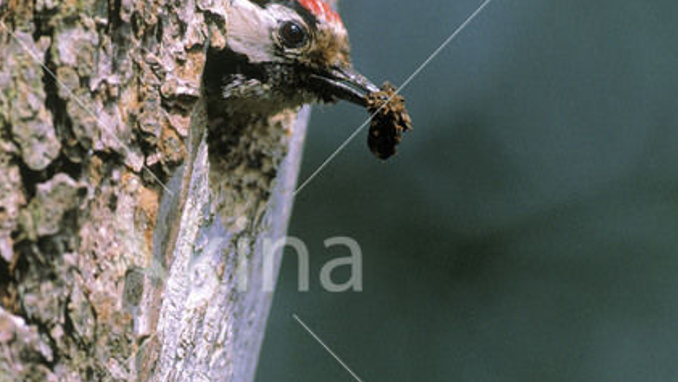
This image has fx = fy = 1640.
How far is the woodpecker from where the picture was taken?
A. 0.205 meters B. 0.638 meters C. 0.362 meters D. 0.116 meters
C
